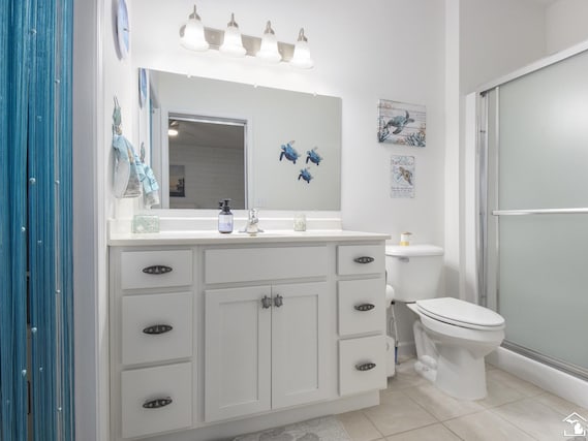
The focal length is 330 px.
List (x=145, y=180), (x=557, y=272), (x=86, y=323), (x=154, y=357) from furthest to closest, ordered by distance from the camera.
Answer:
(x=557, y=272) → (x=145, y=180) → (x=154, y=357) → (x=86, y=323)

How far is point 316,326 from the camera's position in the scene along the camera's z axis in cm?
148

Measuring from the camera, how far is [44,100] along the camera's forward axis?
79 cm

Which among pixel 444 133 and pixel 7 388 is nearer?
pixel 7 388

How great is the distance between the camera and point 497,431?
1.46 metres

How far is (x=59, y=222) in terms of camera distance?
0.87 meters

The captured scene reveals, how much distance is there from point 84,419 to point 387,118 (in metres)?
2.21

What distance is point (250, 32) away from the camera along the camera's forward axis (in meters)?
1.91

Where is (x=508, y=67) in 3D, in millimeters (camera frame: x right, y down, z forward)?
(1632, -1161, 2478)

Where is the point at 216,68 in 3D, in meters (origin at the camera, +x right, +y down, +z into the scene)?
(-0.44, -0.86, 1.85)

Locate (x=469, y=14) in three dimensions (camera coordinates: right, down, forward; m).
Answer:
(1.26, -1.48, 2.34)

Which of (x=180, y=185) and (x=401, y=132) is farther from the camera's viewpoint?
(x=401, y=132)

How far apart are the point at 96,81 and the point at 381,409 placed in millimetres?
1858

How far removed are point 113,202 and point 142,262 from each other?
279 mm

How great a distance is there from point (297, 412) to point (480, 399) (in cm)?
99

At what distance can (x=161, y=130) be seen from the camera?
5.78ft

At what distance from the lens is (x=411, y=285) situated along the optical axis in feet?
6.62

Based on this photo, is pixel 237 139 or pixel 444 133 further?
pixel 444 133

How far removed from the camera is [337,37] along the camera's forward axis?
210 cm

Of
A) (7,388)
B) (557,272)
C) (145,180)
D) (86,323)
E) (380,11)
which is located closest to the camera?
(7,388)

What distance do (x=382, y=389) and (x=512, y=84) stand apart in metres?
2.02

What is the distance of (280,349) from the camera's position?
4.63 feet

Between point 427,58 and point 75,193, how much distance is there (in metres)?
2.40
